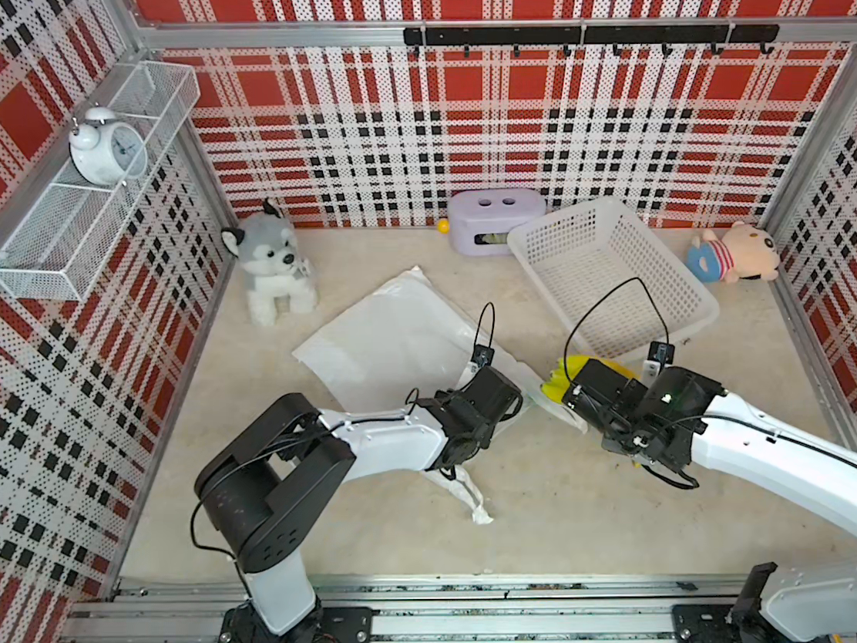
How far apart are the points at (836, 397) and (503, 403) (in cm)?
69.2
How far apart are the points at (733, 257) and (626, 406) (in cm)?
64.0
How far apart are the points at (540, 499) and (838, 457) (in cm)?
49.5
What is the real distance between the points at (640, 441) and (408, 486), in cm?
46.3
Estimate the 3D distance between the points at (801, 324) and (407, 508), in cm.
85.8
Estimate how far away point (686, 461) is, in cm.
54.1
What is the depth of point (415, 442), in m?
0.602
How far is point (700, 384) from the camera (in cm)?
55.1
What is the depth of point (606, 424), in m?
0.616
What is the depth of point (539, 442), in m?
0.926
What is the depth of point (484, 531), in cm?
83.9
